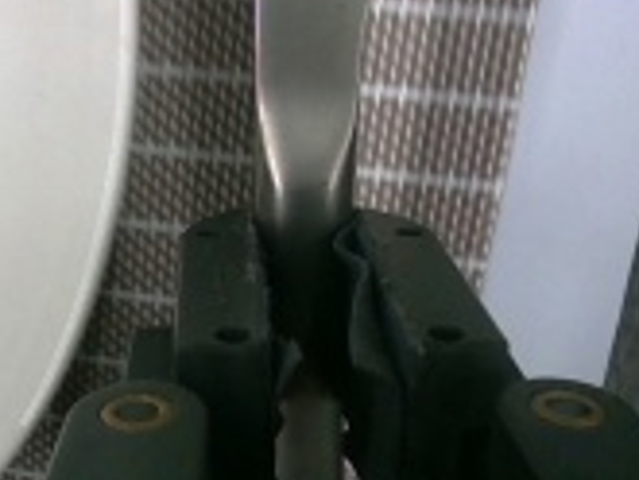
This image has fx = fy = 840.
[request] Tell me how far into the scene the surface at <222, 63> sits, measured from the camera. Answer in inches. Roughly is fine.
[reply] 6 in.
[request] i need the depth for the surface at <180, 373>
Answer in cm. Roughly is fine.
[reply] 8 cm.
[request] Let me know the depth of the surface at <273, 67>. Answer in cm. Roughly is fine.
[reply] 10 cm.
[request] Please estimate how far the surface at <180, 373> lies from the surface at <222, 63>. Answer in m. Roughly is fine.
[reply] 0.07 m.
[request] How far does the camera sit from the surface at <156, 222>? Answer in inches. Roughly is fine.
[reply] 6 in.
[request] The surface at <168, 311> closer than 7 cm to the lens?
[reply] No.
